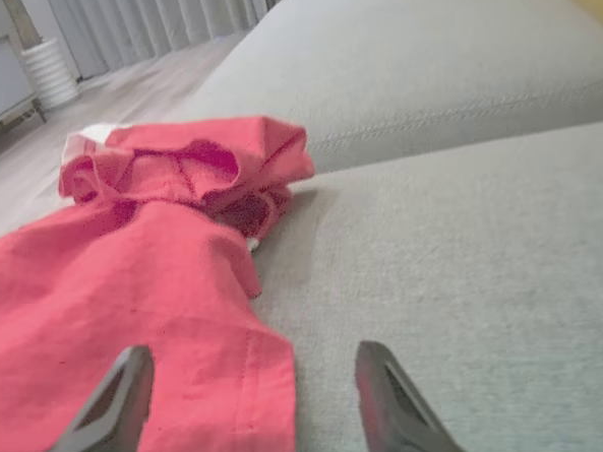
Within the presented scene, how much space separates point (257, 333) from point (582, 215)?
150 millimetres

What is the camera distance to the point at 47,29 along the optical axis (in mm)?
3606

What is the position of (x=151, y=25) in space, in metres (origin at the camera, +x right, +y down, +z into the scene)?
(-1.075, -1.403, 3.743)

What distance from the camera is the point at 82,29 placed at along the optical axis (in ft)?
12.474

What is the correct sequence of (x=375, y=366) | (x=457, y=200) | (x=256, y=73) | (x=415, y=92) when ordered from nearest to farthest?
(x=375, y=366), (x=457, y=200), (x=415, y=92), (x=256, y=73)

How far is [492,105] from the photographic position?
50.4 cm

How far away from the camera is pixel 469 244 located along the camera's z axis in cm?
23.0

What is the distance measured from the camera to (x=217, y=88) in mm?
731

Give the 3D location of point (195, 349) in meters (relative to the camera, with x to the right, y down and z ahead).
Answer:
(-0.038, 0.044, 0.171)

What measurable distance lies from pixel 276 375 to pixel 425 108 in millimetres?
408

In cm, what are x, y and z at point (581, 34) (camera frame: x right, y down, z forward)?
(27.6, -18.7, 56.5)

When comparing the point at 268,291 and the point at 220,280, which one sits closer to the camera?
the point at 220,280

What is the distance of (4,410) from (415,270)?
0.169 m

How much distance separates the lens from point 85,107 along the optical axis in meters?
3.008

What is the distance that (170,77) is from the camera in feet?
9.846

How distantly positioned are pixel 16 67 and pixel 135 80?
2.253ft

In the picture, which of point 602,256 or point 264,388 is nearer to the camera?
point 264,388

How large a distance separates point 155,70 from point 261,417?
349.4 centimetres

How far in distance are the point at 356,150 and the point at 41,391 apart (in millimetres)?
422

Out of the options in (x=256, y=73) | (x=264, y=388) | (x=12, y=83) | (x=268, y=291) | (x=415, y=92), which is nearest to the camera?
(x=264, y=388)

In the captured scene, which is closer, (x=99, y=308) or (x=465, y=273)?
(x=99, y=308)

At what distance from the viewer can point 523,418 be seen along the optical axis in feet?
0.482

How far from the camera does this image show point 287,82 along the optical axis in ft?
2.080
